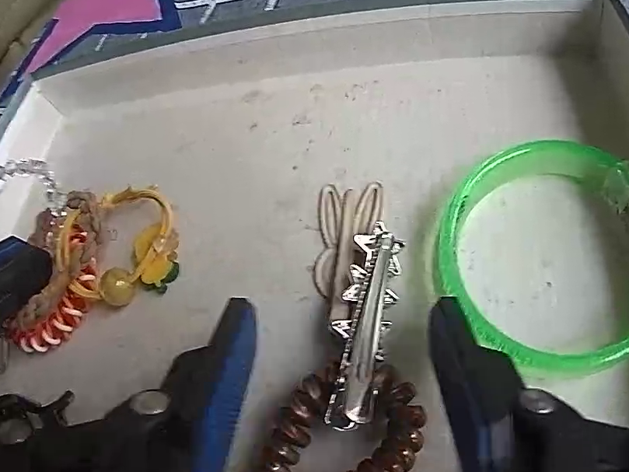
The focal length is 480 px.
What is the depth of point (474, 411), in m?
0.072
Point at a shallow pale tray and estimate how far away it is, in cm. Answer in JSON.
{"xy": [242, 121], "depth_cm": 19.9}
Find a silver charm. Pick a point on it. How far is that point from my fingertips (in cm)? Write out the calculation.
Where the fingertips would meet: at (344, 323), depth ≈ 12.9 cm
Silver charm: at (351, 406), depth ≈ 11.3 cm
Ahead = object depth − fingertip depth = 11.3 − 12.9 = -1.6 cm
Right of the fingertips ≈ 0.2 cm
Down from the fingertips ≈ 1.8 cm
Straight-line distance = √(ahead² + right² + down²) = √((-1.6)² + 0.2² + 1.8²) = 2.4 cm
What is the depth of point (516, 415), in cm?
7.0
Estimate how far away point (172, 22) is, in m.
0.272
